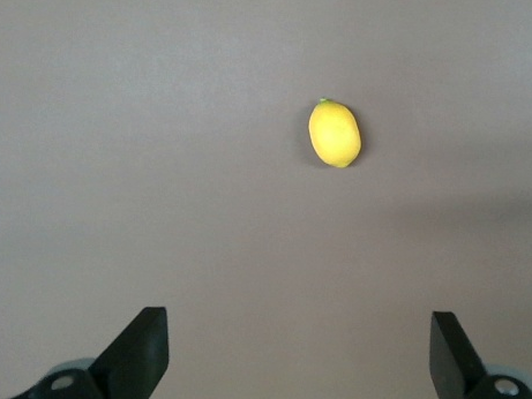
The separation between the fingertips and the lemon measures 0.411 metres.
